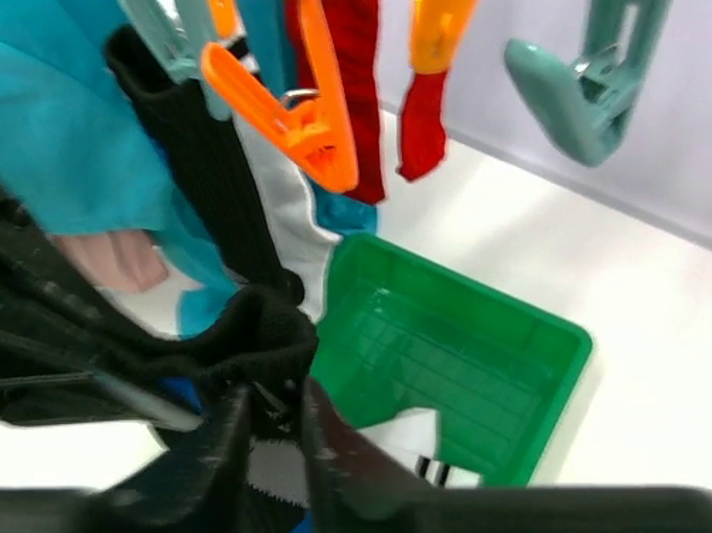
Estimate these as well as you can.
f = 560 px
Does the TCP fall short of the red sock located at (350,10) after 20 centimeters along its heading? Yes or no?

Yes.

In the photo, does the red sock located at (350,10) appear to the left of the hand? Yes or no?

No.

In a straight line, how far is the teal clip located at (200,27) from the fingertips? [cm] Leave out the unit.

14.0

